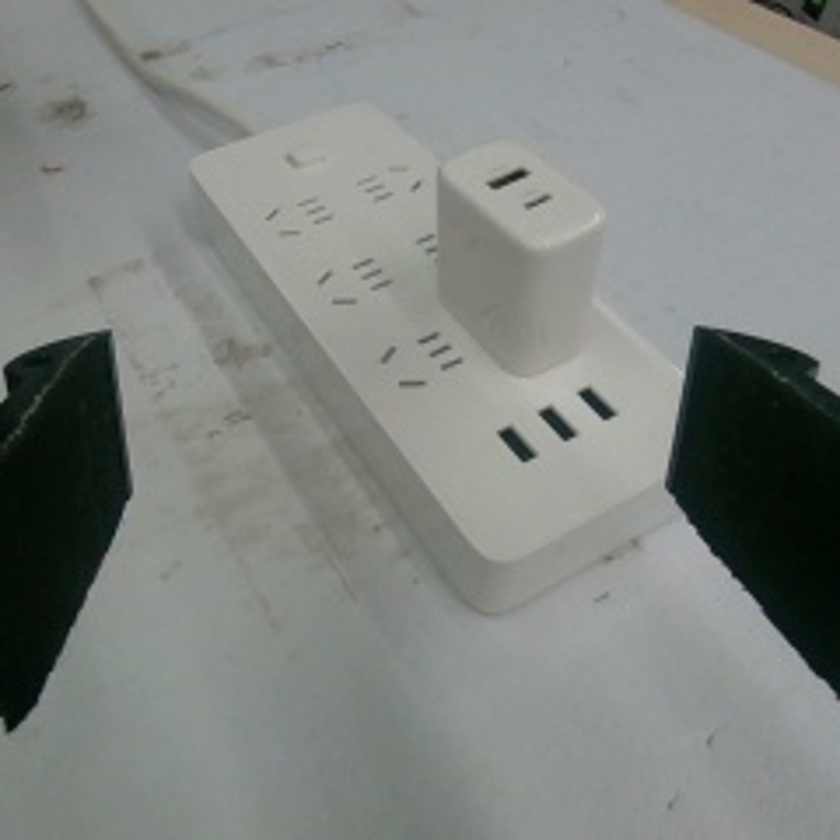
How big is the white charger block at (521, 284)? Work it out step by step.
Physical size ~ 6.3 cm
Edges: (521, 148), (521, 376)
Size in the image = 376 - 148 = 228 px
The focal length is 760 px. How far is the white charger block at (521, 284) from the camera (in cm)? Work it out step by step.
Depth = focal length * physical size / size in the image = 760 * 6.3 / 228 = 21.0 cm
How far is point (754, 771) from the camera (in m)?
0.179
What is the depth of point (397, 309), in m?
0.244
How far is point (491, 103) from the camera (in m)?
0.379
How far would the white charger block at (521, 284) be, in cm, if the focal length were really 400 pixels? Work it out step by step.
Depth = focal length * physical size / size in the image = 400 * 6.3 / 228 = 11.1 cm
